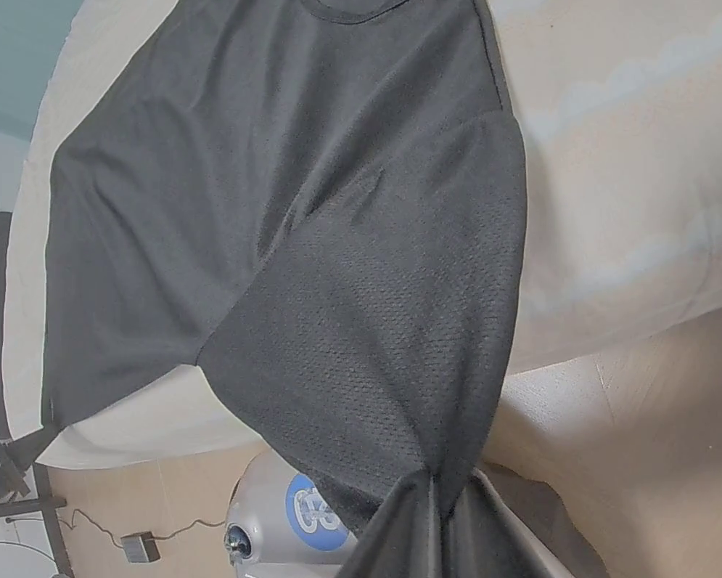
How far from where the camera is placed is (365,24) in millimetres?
208

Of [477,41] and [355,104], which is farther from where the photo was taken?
[355,104]

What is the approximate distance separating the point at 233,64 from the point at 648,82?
29.5 cm

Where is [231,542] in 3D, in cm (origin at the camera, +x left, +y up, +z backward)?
(18.5, -33.5, -44.9)

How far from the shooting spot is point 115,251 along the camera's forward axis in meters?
0.323

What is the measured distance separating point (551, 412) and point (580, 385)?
0.192ft

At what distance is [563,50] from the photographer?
14.3cm

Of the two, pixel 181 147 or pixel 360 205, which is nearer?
pixel 360 205

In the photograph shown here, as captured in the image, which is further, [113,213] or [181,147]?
[113,213]

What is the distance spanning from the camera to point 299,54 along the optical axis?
23.0 cm

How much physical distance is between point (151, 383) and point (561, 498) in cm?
54.0

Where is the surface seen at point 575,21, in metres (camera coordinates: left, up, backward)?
(-0.101, 0.133, -0.140)

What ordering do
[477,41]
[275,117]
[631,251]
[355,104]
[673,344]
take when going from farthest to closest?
[673,344] > [275,117] > [355,104] > [477,41] > [631,251]

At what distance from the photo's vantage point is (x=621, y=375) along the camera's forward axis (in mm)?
442

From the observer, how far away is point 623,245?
13.2 centimetres

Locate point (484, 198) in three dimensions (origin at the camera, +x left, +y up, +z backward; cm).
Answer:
(-4.5, 3.4, -13.3)

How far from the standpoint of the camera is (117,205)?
0.339 m

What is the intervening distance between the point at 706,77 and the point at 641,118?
39mm

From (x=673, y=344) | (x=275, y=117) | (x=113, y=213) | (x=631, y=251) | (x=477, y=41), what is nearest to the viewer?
(x=631, y=251)

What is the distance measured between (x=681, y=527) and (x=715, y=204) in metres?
0.538

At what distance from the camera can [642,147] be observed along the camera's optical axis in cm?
12.3

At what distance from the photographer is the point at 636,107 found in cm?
12.4

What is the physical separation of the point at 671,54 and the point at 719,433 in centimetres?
51.9
